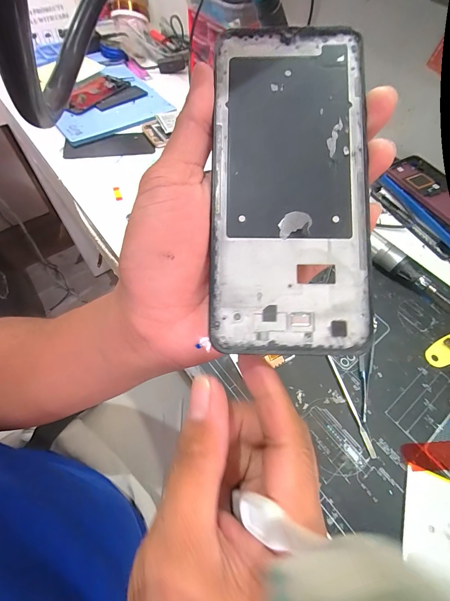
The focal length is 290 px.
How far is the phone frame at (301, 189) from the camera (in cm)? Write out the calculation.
Endpoints: (290, 26), (290, 354)
Actual span ≈ 15.8 cm
Span in the image = 354 - 26 = 328 px
Distance from the camera = focal length · actual span / span in the image = 290 · 15.8 / 328 = 14.0 cm
